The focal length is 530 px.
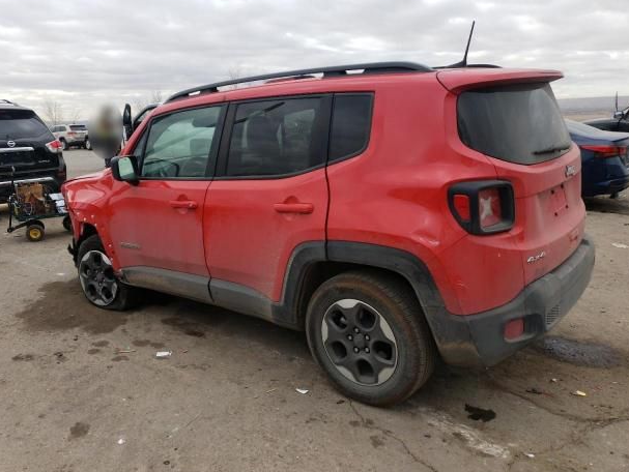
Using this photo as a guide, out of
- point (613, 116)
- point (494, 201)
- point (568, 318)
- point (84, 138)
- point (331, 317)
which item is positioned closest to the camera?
point (494, 201)

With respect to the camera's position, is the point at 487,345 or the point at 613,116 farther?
the point at 613,116

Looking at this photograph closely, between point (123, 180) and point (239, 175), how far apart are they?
3.67 feet

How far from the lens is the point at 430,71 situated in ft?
9.08

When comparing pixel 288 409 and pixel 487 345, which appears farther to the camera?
pixel 288 409

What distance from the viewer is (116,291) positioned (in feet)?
15.0

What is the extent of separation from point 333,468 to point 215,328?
1.97 m

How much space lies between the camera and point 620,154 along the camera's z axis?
25.6 feet

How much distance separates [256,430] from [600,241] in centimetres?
527

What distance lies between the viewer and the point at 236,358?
12.2ft

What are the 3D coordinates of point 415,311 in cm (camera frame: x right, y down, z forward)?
(51, 38, 273)

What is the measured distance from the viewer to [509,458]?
2564 mm

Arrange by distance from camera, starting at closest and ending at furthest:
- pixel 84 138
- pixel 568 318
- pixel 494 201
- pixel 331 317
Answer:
pixel 494 201, pixel 331 317, pixel 568 318, pixel 84 138

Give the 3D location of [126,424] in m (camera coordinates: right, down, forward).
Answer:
(-1.02, 1.03, 2.92)

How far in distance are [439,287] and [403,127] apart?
0.81 meters

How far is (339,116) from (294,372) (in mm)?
1660

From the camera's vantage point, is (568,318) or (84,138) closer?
(568,318)

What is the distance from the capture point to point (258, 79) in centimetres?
349

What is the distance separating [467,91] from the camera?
2613 millimetres

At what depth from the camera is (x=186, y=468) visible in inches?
101

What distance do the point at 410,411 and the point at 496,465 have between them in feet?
1.89

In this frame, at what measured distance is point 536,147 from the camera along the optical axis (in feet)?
9.18

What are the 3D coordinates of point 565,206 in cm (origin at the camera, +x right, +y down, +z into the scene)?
(143, -17, 305)
